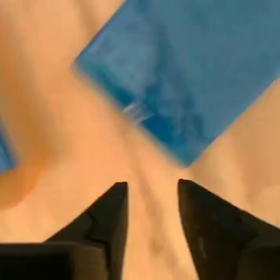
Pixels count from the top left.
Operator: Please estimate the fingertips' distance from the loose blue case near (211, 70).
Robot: It's 5.3 inches.
